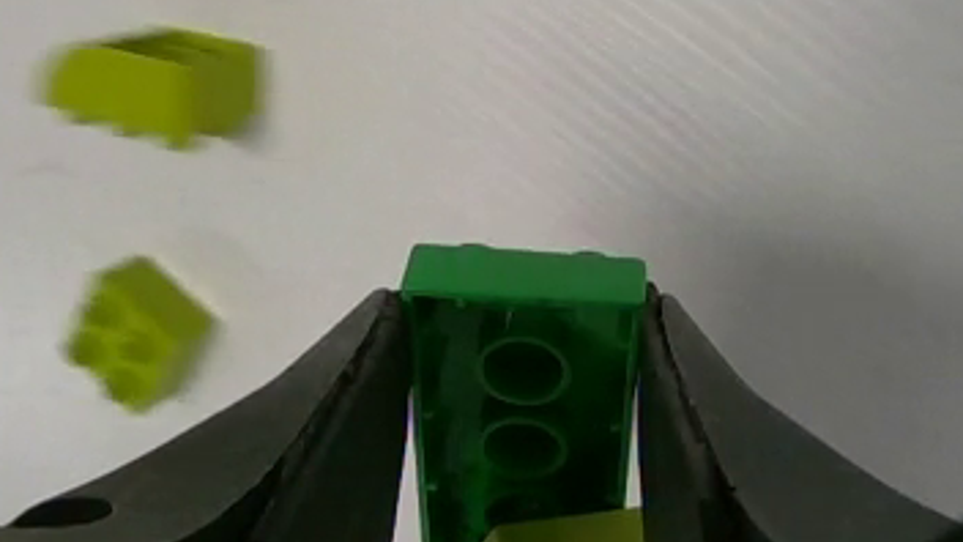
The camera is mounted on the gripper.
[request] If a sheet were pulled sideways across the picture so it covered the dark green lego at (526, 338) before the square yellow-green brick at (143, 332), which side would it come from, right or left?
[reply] Right
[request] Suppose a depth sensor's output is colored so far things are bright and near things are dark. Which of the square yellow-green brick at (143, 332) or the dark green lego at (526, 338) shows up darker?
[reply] The dark green lego
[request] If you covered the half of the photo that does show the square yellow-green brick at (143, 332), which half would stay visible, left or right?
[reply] Right
